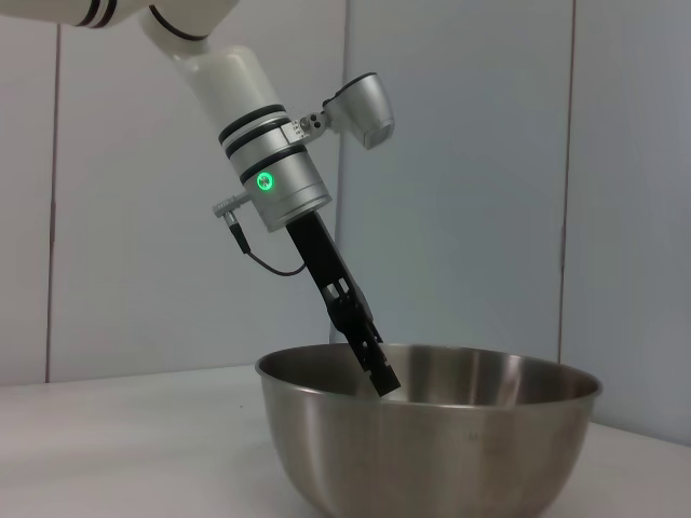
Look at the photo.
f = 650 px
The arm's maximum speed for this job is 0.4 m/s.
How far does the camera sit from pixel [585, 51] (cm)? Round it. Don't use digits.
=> sixty-nine centimetres
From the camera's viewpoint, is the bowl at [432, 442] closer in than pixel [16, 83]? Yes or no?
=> yes
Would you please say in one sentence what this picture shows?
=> The picture shows a white and silver robot arm with a black gripper reaching over a metal bowl on a white surface.
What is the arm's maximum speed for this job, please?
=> It is 0.4 m/s.
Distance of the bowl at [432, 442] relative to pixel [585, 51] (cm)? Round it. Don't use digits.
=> fifty-two centimetres
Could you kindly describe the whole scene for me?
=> A robot arm comes in from the upper left, with a glowing green light and a black gripper angled down toward a shiny metal bowl. The bowl sits on a white surface, and pale panels with thin vertical seams stand behind it.
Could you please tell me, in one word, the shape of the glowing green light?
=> Round
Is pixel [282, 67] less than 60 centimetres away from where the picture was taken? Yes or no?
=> no
